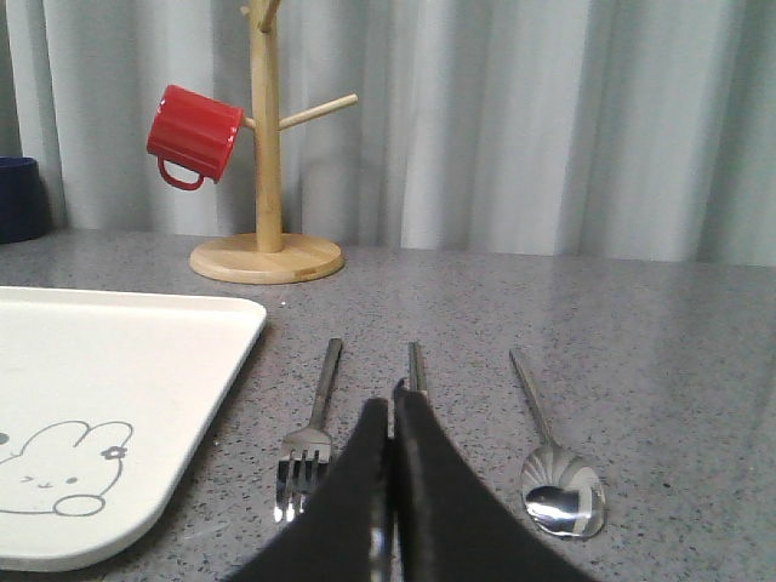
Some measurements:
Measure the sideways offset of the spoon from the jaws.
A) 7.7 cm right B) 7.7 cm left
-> A)
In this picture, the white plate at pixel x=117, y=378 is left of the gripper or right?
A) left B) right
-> A)
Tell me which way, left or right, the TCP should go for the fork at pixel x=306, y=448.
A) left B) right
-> A)
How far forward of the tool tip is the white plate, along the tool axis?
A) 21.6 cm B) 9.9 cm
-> A)
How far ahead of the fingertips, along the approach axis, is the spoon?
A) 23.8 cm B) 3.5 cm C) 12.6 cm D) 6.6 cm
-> C)
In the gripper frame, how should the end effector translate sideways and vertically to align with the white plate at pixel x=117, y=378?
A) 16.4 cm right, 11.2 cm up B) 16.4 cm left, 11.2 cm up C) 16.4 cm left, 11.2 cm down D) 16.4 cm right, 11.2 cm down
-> C)
